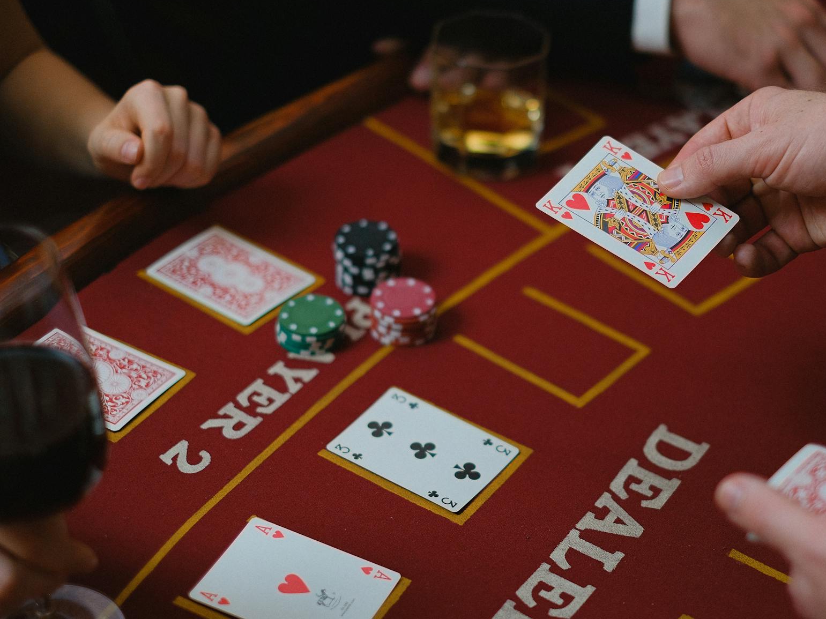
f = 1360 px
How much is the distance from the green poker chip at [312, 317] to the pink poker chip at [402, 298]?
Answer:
5.1 cm
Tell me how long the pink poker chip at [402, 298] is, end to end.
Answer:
3.7 cm
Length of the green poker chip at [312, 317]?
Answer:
3.7 cm
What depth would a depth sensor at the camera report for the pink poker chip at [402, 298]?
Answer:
76.5 cm
